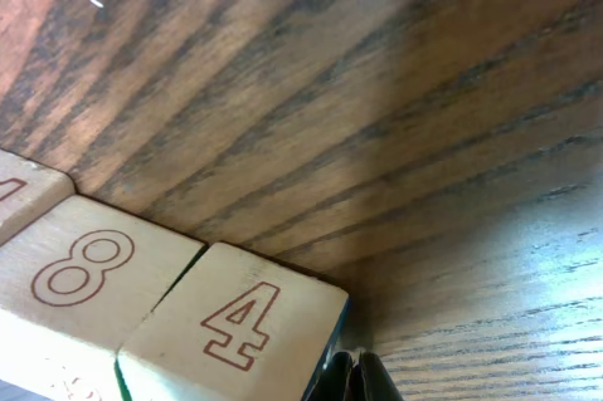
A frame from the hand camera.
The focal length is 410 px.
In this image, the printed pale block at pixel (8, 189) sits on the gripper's left.
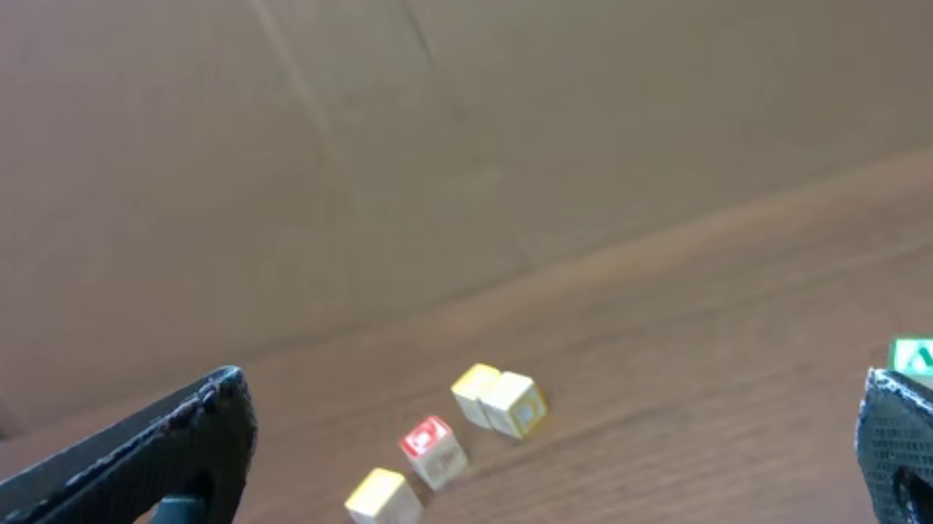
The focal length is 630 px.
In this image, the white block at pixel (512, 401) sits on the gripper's left.
